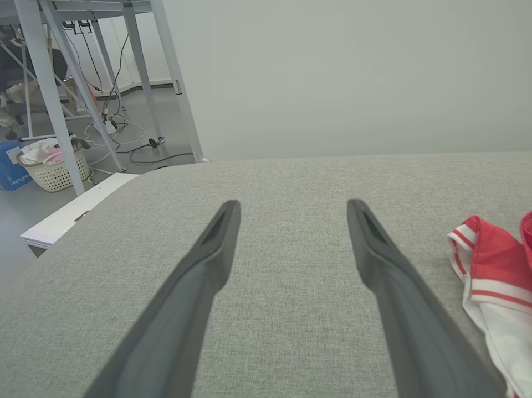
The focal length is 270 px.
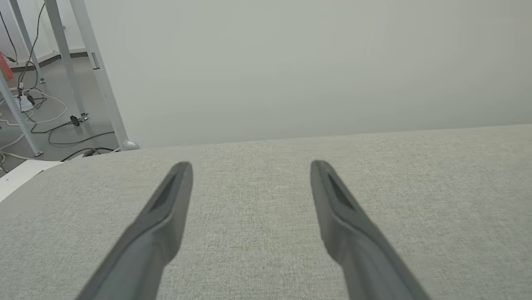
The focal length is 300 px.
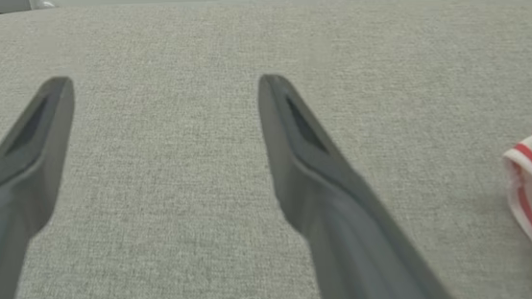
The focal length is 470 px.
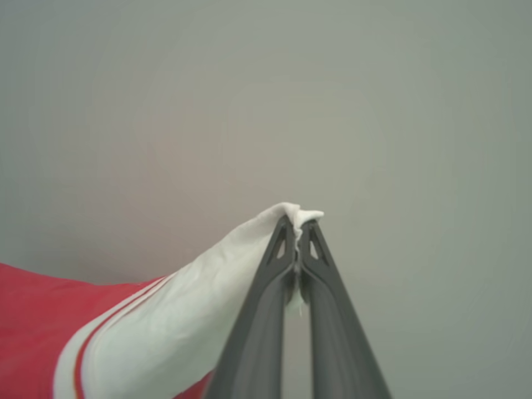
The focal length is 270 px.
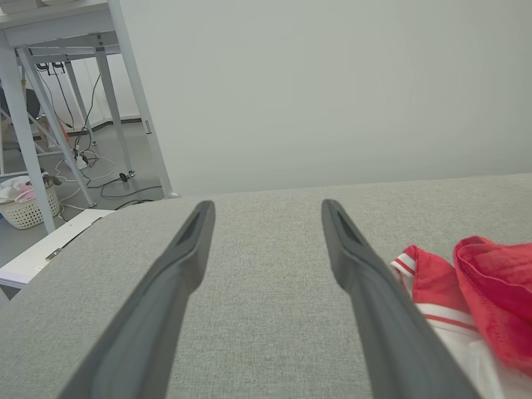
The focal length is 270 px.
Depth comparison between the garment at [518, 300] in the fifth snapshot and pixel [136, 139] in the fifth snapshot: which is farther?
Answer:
pixel [136, 139] in the fifth snapshot
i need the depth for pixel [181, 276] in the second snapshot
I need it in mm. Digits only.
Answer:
233
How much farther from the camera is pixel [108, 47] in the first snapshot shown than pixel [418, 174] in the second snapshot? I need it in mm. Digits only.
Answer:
2047
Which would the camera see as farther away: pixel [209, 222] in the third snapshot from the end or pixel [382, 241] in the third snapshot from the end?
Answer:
pixel [209, 222] in the third snapshot from the end
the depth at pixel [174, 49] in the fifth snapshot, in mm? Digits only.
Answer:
579
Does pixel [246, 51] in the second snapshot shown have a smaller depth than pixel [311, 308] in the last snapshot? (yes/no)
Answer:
no
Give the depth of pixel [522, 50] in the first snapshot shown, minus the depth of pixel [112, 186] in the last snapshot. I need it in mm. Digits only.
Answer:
-1038
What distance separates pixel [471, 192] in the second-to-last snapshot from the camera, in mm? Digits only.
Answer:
256
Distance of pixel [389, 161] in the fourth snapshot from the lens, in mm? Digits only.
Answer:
265
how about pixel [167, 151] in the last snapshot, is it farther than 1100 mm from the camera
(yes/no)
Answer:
no
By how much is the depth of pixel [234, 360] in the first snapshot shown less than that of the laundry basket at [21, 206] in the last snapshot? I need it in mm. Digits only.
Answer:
907
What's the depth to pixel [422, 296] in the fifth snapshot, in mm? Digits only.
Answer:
227
